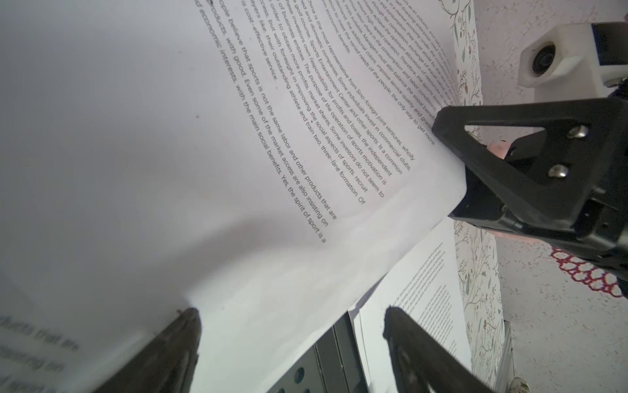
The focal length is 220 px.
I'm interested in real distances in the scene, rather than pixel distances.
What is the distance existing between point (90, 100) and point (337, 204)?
0.377 ft

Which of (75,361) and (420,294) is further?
(420,294)

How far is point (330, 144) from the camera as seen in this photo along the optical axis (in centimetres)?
13.1

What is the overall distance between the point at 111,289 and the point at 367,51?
7.29 inches

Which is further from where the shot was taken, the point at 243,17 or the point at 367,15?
the point at 367,15

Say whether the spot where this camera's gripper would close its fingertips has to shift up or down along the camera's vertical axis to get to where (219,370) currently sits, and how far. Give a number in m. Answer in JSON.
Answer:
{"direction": "down", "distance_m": 0.027}

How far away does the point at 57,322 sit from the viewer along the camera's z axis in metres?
0.072

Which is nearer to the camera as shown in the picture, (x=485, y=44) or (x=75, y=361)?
(x=75, y=361)

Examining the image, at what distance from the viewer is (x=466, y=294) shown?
1.054ft

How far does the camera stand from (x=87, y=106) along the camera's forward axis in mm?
77

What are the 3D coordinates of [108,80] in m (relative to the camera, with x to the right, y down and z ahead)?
(-0.069, -0.040, 0.081)

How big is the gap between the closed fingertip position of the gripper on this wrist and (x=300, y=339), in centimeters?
4.8

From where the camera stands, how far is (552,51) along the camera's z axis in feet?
0.509

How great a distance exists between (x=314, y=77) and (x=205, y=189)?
8.8 centimetres

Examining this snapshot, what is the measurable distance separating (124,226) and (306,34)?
0.133 m

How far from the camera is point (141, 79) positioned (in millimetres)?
86

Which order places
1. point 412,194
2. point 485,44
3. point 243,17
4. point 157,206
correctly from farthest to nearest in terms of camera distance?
point 485,44 → point 412,194 → point 243,17 → point 157,206

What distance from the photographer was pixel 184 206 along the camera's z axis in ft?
0.313

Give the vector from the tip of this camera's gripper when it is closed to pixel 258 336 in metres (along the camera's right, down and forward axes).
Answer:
(-0.019, 0.019, 0.022)

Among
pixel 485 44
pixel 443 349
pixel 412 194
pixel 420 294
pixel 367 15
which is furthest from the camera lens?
pixel 485 44

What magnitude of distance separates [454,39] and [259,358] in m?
0.435

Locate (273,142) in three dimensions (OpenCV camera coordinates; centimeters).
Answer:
(-1.2, -2.6, 11.8)

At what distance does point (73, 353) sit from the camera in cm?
7.4

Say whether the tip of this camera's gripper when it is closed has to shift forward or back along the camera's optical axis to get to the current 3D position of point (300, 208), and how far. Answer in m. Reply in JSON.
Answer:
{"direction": "forward", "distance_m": 0.029}

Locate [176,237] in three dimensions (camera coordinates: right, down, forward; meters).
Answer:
(-0.051, 0.017, 0.094)

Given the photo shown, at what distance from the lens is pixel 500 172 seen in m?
0.124

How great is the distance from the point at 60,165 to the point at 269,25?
0.364 feet
